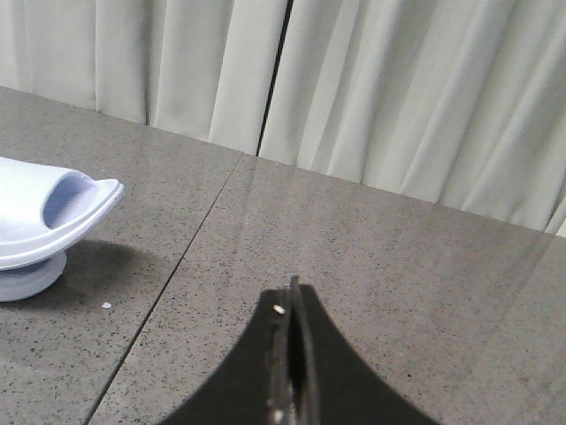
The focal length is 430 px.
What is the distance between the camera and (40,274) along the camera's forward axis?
0.37 meters

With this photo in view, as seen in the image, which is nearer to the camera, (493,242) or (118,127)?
(493,242)

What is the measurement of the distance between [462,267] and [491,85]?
29.4 cm

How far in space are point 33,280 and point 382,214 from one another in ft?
1.58

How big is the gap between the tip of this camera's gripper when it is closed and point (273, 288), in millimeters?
360

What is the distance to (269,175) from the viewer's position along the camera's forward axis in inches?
27.77

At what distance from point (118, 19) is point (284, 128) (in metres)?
0.31

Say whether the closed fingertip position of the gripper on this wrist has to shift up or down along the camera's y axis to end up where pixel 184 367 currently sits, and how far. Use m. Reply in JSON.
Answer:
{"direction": "down", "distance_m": 0.098}

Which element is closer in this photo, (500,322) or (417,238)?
(500,322)

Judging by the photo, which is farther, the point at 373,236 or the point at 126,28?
the point at 126,28

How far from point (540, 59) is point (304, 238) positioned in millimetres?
446

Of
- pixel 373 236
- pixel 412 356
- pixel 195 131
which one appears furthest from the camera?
pixel 195 131

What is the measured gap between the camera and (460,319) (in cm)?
48.6

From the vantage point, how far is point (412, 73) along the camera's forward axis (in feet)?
2.26

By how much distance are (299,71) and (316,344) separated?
2.105ft

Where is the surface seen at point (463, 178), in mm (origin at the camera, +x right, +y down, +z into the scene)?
(314, -41, 749)

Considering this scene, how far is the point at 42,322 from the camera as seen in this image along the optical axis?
1.155 feet

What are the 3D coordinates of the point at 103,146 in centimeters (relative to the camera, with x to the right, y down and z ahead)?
(-26.5, -8.3, 65.6)

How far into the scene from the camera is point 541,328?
0.51 m

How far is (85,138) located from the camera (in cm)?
66.6

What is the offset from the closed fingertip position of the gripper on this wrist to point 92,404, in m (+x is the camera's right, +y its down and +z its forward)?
(-0.132, 0.107, 0.186)

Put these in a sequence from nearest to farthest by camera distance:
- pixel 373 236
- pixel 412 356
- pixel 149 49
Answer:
1. pixel 412 356
2. pixel 373 236
3. pixel 149 49

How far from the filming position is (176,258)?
0.46 meters

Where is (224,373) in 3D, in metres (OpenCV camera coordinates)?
(-0.010, 0.029, 0.075)

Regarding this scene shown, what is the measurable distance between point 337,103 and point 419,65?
137mm

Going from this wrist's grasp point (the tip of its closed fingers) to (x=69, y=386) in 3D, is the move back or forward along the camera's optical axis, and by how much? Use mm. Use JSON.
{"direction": "forward", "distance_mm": 193}

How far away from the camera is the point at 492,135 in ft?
2.33
